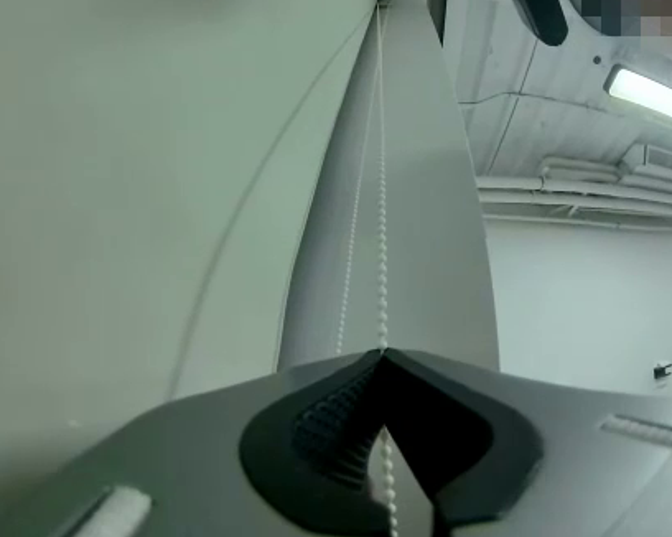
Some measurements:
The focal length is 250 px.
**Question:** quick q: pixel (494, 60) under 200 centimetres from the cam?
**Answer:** Yes.

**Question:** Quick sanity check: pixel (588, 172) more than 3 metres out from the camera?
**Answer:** No.

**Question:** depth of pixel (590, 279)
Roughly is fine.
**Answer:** That's 145 centimetres.

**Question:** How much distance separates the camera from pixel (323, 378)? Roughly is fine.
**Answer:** Somewhere near 9 centimetres.

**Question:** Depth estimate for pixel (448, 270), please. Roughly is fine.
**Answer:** Roughly 24 centimetres from the viewpoint.

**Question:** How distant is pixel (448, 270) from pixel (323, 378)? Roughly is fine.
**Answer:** I'd say 20 centimetres.

